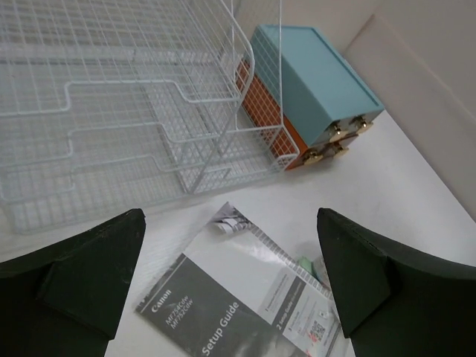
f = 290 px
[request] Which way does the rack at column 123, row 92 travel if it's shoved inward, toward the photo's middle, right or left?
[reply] Right
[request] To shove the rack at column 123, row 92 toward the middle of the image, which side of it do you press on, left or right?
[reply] Left
